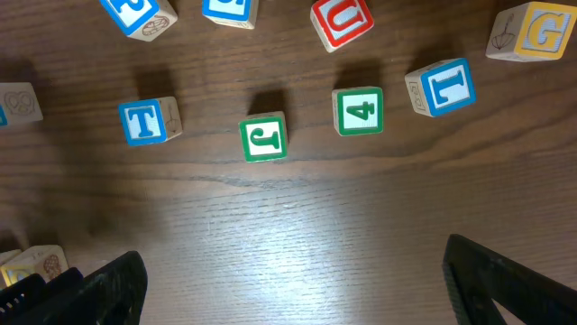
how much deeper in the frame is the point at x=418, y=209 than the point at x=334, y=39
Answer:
The point at x=418, y=209 is 2.4 inches farther back.
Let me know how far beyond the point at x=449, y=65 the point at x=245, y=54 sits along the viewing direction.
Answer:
Estimated 1.3 inches.
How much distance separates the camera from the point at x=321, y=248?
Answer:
Approximately 10.2 inches.
